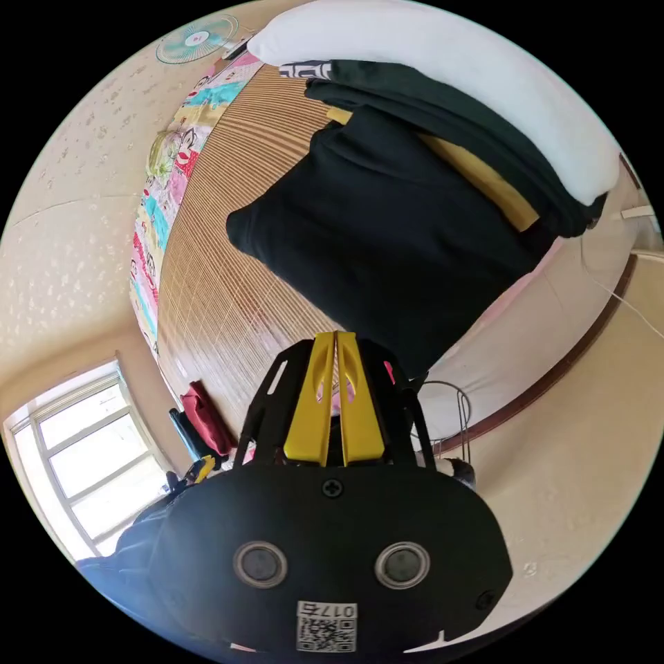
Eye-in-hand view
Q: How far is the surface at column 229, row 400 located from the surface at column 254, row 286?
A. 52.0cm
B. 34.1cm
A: A. 52.0cm
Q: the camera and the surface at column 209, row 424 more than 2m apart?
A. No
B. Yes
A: A. No
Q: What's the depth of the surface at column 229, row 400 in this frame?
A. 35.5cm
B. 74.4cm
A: B. 74.4cm
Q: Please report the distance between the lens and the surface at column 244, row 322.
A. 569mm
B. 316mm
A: A. 569mm
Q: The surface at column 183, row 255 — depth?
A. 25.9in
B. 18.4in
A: A. 25.9in
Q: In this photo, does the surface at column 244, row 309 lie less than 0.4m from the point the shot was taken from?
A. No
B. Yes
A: A. No
